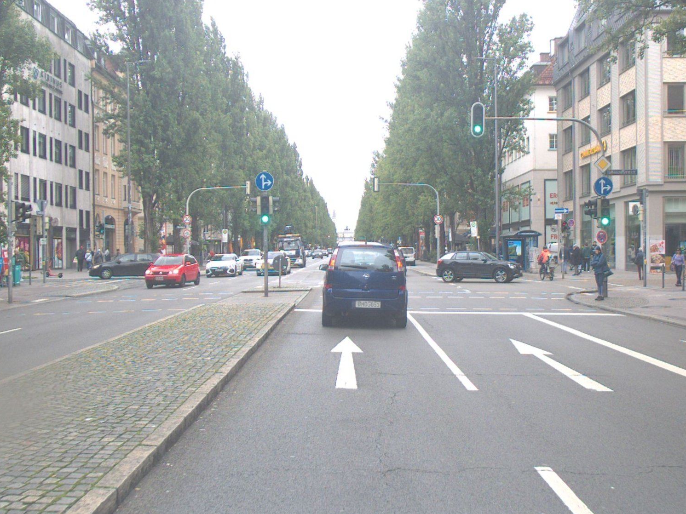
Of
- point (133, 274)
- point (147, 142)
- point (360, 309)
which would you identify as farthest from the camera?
point (147, 142)

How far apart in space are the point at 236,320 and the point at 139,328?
1.81 metres

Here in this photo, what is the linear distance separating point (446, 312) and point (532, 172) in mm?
55574

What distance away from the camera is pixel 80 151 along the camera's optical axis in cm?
6499

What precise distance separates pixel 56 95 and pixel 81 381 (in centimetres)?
5760

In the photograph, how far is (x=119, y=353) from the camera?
1007 centimetres

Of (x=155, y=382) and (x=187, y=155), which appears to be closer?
(x=155, y=382)

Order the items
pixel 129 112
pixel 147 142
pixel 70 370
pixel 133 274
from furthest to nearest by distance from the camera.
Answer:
pixel 147 142 → pixel 129 112 → pixel 133 274 → pixel 70 370

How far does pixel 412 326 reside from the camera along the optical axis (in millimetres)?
14404

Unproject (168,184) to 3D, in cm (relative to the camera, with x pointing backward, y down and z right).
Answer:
(-5983, -555, -1399)

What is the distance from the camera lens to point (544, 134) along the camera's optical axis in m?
70.3

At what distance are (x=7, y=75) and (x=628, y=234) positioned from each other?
36.4 meters

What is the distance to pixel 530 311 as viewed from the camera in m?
18.3

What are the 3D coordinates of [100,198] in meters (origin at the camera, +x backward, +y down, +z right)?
(-70.42, -5.24, -22.74)

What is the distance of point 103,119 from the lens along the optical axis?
6033cm

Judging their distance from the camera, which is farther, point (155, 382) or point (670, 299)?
point (670, 299)

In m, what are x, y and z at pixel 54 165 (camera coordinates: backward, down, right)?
(-59.58, -6.90, -22.88)

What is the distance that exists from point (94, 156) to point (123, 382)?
6528cm

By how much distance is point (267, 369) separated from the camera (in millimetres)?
9399

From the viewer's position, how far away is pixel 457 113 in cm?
5953

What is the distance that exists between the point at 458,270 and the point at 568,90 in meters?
30.7

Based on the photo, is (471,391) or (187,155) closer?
(471,391)

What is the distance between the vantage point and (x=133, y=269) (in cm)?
4254
